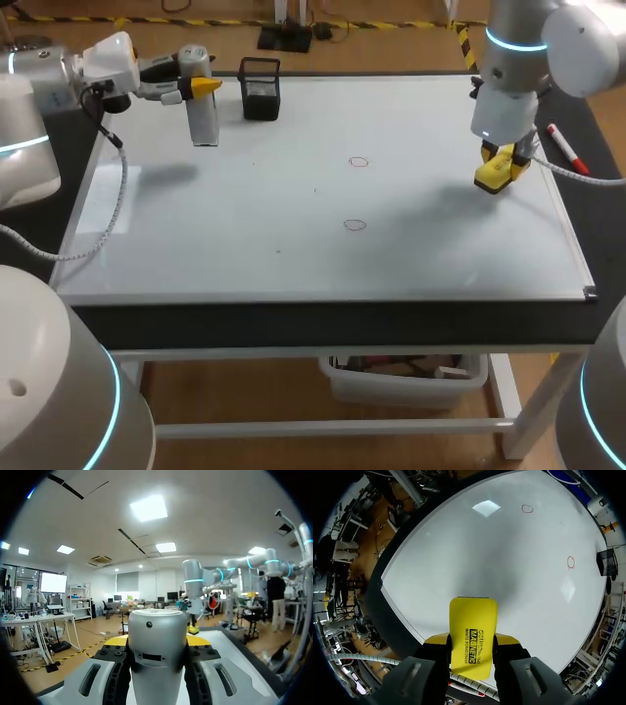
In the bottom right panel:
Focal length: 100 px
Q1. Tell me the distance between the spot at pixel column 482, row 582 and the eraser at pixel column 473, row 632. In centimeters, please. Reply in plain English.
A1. The segment joining the spot at pixel column 482, row 582 and the eraser at pixel column 473, row 632 has a length of 9.6 centimeters.

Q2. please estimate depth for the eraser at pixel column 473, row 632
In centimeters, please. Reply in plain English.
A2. The eraser at pixel column 473, row 632 has a depth from the camera of 9.0 centimeters.

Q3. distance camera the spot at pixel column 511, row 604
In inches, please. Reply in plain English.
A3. The spot at pixel column 511, row 604 is at a depth of 6.5 inches.

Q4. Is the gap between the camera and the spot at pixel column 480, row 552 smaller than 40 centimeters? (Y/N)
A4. Y

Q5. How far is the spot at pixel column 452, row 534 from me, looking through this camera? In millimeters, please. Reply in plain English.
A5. The estimated depth of the spot at pixel column 452, row 534 from the camera is 171 millimeters.

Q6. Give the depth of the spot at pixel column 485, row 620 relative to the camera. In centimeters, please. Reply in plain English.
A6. The range from the camera to the spot at pixel column 485, row 620 is 9.2 centimeters.

